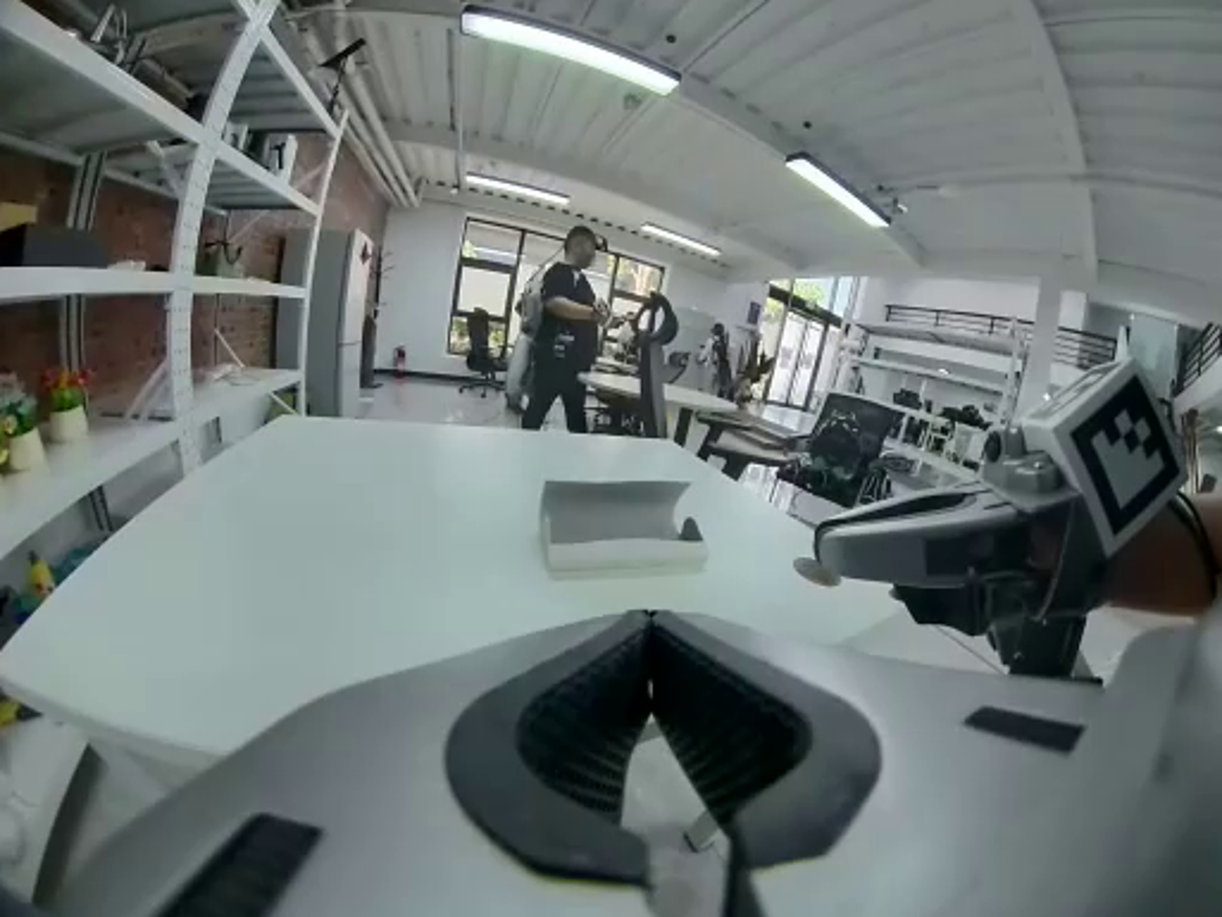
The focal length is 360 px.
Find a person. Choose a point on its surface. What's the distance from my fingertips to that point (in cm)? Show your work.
Where the fingertips would meet: pixel (668, 605), depth ~ 11.0 cm
Person: pixel (568, 327), depth ~ 214.6 cm
Ahead = object depth - fingertip depth = 214.6 - 11.0 = 203.6 cm
Right of the fingertips ~ -47.7 cm
Down from the fingertips ~ -74.9 cm
Distance = sqrt(ahead**2 + right**2 + down**2) = sqrt(203.6**2 + (-47.7)**2 + (-74.9)**2) = 222.1 cm
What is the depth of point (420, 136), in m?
2.62
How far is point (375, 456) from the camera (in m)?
0.44
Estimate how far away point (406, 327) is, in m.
4.57
